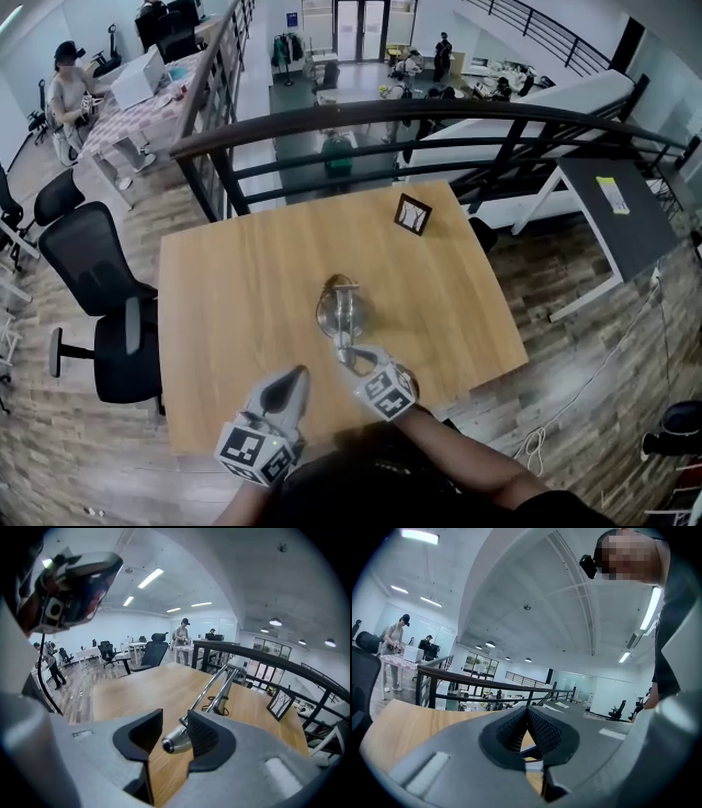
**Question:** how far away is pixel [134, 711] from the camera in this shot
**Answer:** 1.0 ft

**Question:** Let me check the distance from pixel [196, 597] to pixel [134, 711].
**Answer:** 18.4 ft

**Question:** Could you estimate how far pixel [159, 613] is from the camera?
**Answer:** 16.8 ft

